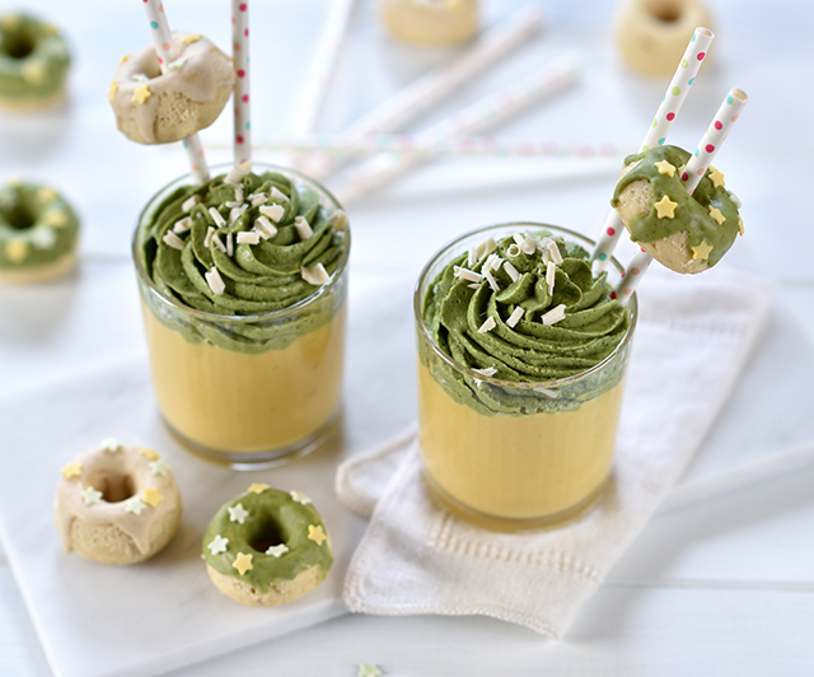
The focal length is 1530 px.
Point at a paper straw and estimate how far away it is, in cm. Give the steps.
Pixel: (463, 125)
Edges: (336, 194), (575, 64)
Span in the image = sqrt((575 - 336)^2 + (194 - 64)^2) = 272 px
Physical span ≈ 13.5 cm
Distance = focal length * physical span / span in the image = 1530 * 13.5 / 272 = 75.9 cm
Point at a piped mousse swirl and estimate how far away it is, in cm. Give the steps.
Pixel: (243, 252)
Edges: (136, 255), (345, 252)
Span in the image = sqrt((345 - 136)^2 + (255 - 252)^2) = 209 px
Physical span ≈ 7.3 cm
Distance = focal length * physical span / span in the image = 1530 * 7.3 / 209 = 53.4 cm
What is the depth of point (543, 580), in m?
0.550
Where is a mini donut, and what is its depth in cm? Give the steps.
Pixel: (677, 210)
Edges: (625, 163), (724, 253)
Span in the image = sqrt((724 - 625)^2 + (253 - 163)^2) = 134 px
Physical span ≈ 4.2 cm
Distance = focal length * physical span / span in the image = 1530 * 4.2 / 134 = 48.0 cm
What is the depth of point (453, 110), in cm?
77.0
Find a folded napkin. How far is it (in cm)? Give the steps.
Pixel: (589, 545)
Edges: (352, 610), (768, 297)
Span in the image = sqrt((768 - 352)^2 + (610 - 297)^2) = 521 px
Physical span ≈ 19.5 cm
Distance = focal length * physical span / span in the image = 1530 * 19.5 / 521 = 57.3 cm
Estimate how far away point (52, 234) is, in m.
0.656
